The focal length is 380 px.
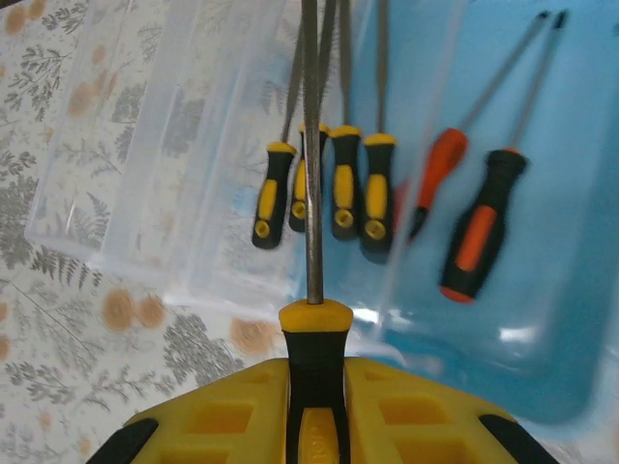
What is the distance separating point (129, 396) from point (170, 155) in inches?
8.86

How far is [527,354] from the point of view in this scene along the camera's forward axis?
229mm

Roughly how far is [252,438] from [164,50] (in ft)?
1.329

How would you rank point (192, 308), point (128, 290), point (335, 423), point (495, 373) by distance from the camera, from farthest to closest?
point (128, 290), point (192, 308), point (495, 373), point (335, 423)

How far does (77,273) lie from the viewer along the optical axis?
38.1cm

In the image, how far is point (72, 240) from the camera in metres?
0.390

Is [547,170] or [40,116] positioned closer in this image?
[547,170]

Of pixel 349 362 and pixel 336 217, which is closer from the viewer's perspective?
pixel 349 362

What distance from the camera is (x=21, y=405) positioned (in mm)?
388

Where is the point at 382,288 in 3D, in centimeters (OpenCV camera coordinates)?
(5.0, 4.0, 26.8)

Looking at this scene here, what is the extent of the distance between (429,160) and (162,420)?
22.4 centimetres

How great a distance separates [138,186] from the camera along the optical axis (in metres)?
0.364

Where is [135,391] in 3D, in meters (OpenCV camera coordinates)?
(-0.159, 0.144, 0.337)

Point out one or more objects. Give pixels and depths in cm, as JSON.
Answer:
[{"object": "orange-handled screwdrivers", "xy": [478, 232], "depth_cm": 22.1}, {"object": "held screwdriver", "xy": [312, 193], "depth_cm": 8.4}, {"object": "yellow-handled screwdrivers", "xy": [343, 184], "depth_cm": 19.5}]

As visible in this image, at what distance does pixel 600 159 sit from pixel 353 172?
0.157 meters

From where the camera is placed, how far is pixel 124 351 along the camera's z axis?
0.347 m

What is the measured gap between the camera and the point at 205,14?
0.360 metres

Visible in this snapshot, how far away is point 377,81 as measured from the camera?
0.939 ft
